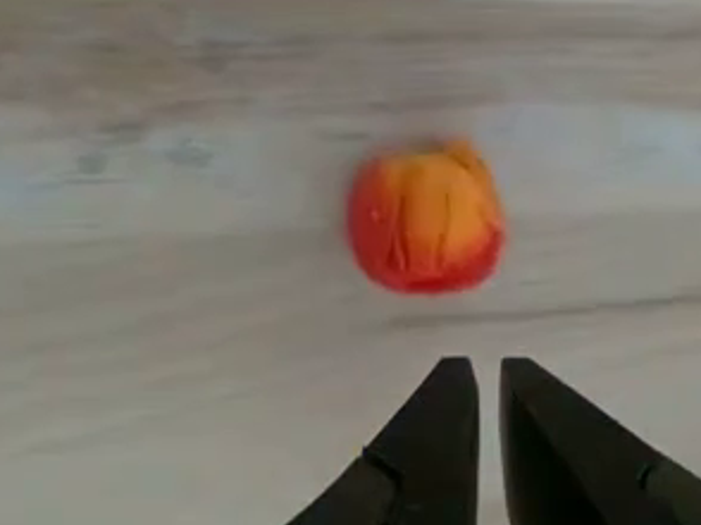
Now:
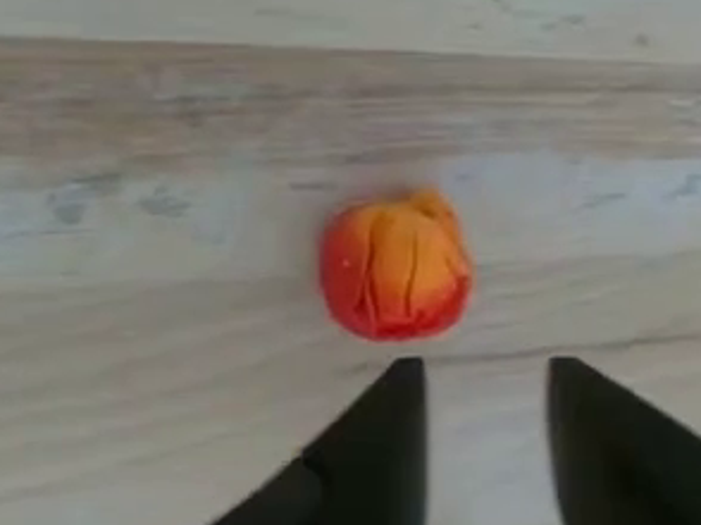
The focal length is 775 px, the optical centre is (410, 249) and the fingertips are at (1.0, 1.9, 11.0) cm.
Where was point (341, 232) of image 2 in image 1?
[371, 184]
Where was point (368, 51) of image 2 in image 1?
out of view
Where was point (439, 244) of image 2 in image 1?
[473, 197]
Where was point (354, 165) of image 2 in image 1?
[385, 114]
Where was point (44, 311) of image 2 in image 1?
[67, 263]
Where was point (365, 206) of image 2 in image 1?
[396, 157]
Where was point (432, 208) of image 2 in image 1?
[465, 160]
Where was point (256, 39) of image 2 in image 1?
out of view
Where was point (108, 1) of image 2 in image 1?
out of view
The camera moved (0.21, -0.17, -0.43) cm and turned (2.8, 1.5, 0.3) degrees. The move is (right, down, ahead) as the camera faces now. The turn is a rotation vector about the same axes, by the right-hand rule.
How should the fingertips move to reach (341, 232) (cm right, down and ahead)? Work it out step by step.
Same point in image 1: (371, 184)
Lens distortion: small
Without the rotation = (371, 184) rotated by (-2.8, -1.5, -0.3) degrees = (351, 222)
Disparity in x = 351 - 341 = 10 px
Pixels from centre = 351 - 410 = -59 px
Depth = (focal length × move right - pixels from centre × move ahead) / disparity = (775 × 0.21 - (-59) × (-0.43)) / 10 = (162.75 - 25.37) / 10 = 137.38 / 10 = 13.7 cm
Right of the camera = (x - centre x) × depth / focal length = (341 - 410) × 13.7 / 775 = -1.2 cm
Down from the camera = (y - centre y) × depth / focal length = (232 - 249) × 13.7 / 775 = -0.3 cm
Offset = (right, down, depth) - fingertips = (-1.2, -0.3, 13.7) - (1.0, 1.9, 11.0) = (-2.2, -2.2, 2.7) cm
Between the fingers? no
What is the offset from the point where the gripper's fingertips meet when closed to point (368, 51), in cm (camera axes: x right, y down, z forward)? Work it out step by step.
Same point in image 1: out of view, so can't triangulate
Depth by eye ≈ 14.5 cm
Right of the camera = (x - centre x) × depth / focal length = (368 - 410) × 14.5 / 775 = -0.8 cm
Down from the camera = (y - centre y) × depth / focal length = (51 - 249) × 14.5 / 775 = -3.7 cm
Offset = (right, down, depth) - fingertips = (-0.8, -3.7, 14.5) - (1.0, 1.9, 11.0) = (-1.8, -5.6, 3.5) cm
Between the fingers? no
